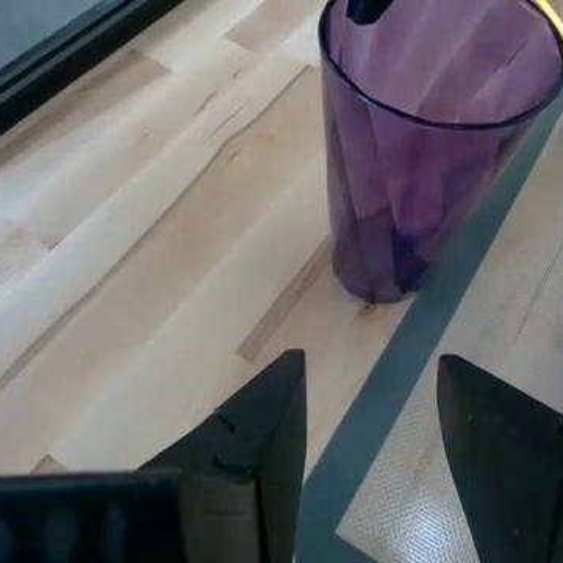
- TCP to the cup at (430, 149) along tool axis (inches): 3.1
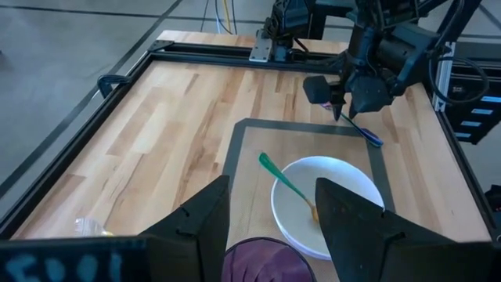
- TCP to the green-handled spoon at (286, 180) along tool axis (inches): 8.9
